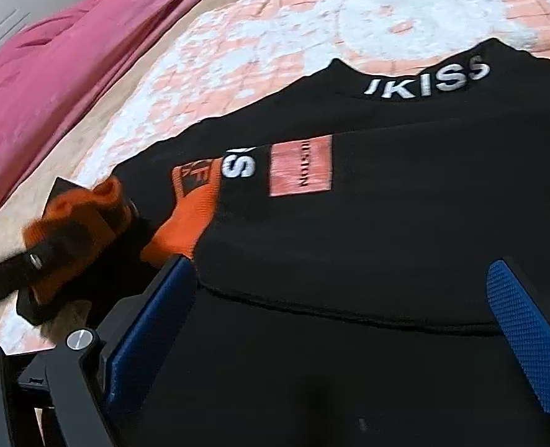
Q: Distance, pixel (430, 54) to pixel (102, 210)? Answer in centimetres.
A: 28.1 centimetres
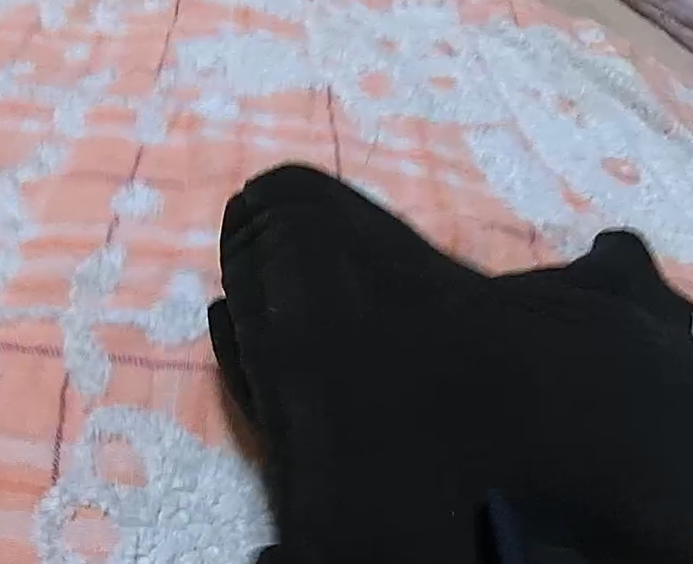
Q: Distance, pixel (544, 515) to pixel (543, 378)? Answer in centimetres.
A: 3.7 centimetres
